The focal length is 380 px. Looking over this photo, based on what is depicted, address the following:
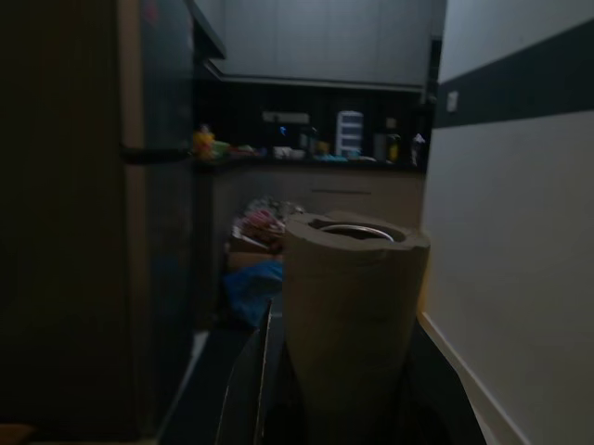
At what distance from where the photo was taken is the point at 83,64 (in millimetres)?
880

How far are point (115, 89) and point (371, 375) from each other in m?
0.995

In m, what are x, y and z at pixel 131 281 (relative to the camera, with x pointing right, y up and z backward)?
(-0.436, -0.171, -0.987)

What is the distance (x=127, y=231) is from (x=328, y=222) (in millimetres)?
984

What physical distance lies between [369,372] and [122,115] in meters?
0.983

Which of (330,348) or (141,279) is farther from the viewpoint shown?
(141,279)

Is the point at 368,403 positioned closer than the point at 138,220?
Yes

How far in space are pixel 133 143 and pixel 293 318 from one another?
3.162 ft

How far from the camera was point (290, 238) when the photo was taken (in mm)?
68

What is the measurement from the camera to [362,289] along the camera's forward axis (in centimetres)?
6.2

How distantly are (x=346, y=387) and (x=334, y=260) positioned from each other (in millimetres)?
24

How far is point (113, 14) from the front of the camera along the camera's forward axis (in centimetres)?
87.1

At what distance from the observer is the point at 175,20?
112.9 cm

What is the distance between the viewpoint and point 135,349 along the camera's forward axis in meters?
1.030

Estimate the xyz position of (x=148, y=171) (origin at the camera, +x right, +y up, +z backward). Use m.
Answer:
(-0.381, 0.113, -0.962)

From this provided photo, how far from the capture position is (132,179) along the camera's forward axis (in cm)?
93.7

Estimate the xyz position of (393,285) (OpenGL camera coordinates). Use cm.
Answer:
(1.6, -1.1, -6.3)

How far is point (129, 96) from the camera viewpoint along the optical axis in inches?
35.46

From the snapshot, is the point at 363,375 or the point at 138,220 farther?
the point at 138,220

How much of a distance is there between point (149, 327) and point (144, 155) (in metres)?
0.476

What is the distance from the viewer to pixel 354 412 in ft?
0.227
